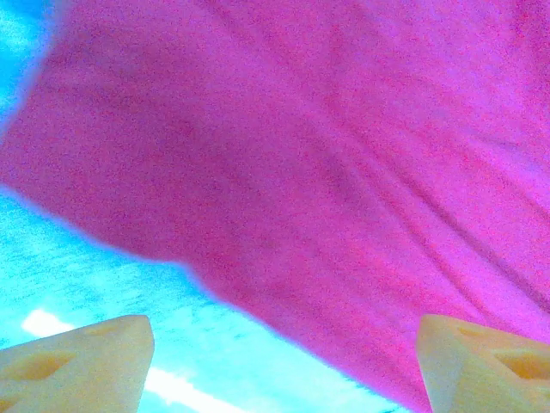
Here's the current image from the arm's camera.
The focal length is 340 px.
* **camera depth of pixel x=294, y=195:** 14 cm
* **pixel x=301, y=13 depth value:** 13 cm
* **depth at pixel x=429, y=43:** 14 cm
